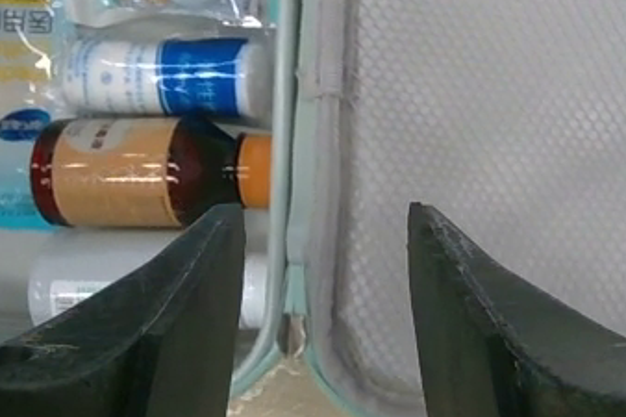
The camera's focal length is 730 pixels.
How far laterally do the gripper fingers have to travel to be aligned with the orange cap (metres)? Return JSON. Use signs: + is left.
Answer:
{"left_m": 0.027}
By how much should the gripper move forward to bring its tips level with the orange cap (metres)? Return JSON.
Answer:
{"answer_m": 0.088}
